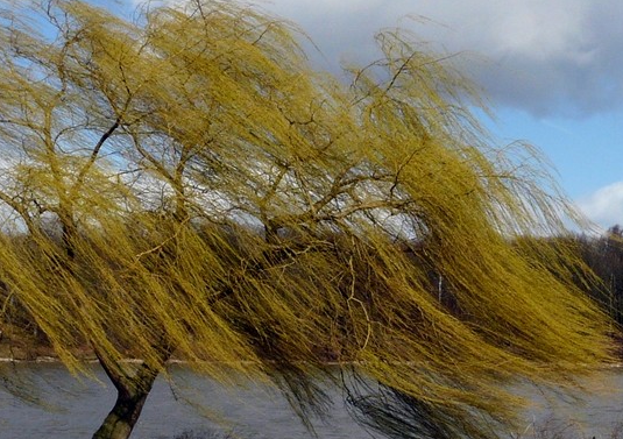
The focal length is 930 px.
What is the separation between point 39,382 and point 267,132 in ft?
12.9

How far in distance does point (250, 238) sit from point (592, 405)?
1701 cm

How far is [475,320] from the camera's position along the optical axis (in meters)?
8.10

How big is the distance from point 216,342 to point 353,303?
1.25 metres

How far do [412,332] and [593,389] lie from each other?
180 centimetres

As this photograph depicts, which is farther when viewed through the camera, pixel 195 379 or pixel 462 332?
pixel 195 379

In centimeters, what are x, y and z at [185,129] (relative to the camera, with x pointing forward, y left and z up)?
(805, 109, 78)

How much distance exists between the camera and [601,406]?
77.0ft

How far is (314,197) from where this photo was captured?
817 cm

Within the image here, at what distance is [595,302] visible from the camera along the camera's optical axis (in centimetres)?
886

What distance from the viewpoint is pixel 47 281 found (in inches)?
319

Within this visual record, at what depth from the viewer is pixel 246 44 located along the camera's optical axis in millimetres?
8409

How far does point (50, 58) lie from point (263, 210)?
98.4 inches

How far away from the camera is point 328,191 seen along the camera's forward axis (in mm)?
8092

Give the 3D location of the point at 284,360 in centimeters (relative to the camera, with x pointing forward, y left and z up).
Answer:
(852, 25, -129)

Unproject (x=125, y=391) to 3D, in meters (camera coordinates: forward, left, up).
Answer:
(9.24, 1.86, -1.72)

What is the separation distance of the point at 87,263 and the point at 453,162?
327 centimetres

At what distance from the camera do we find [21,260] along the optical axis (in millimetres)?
8069

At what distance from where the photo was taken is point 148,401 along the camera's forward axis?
2384 centimetres
